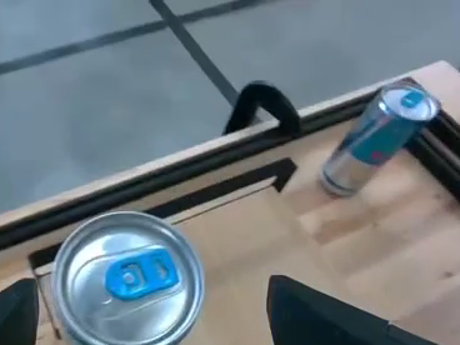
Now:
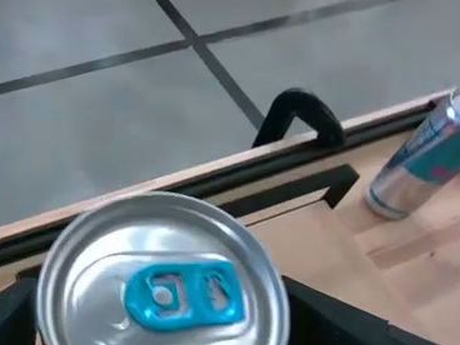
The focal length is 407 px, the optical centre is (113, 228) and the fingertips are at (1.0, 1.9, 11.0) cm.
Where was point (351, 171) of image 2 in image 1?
[292, 164]
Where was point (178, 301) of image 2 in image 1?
[138, 280]
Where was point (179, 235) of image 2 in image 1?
[138, 238]
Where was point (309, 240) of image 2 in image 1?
[260, 221]
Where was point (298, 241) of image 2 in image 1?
[251, 222]
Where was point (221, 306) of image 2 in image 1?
[164, 277]
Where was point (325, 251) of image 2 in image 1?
[273, 230]
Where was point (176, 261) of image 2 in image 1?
[135, 255]
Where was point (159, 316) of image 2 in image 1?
[129, 291]
